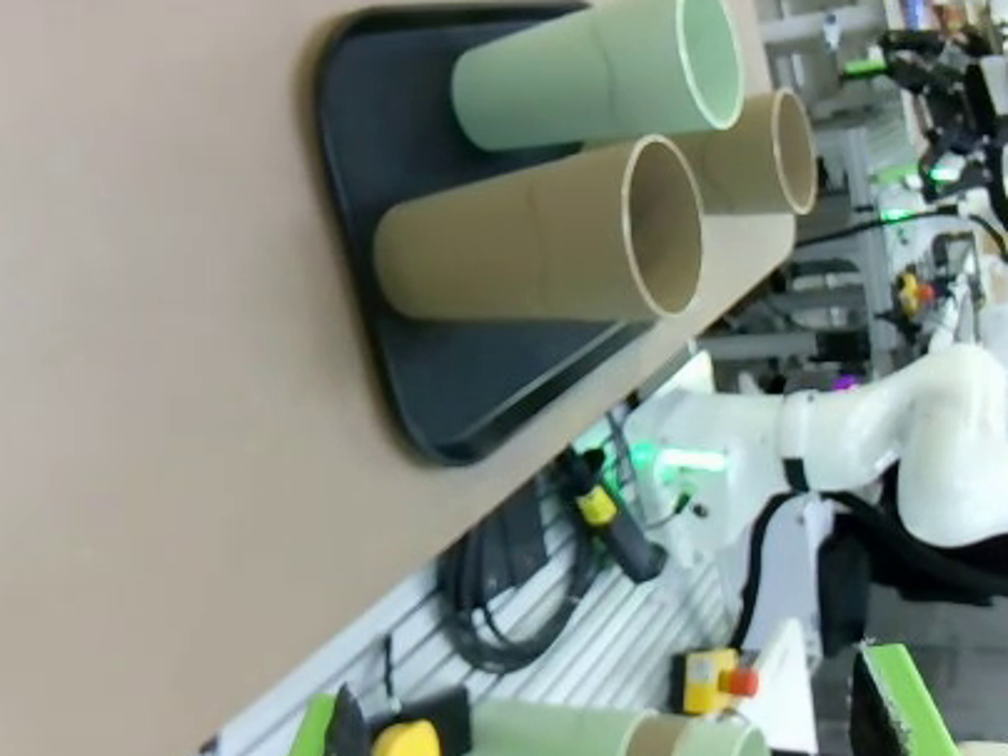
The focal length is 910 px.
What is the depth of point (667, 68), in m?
0.449
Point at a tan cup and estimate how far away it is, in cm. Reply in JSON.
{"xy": [590, 235], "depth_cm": 39.2}
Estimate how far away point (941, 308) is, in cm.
240.7
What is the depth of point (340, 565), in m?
0.446
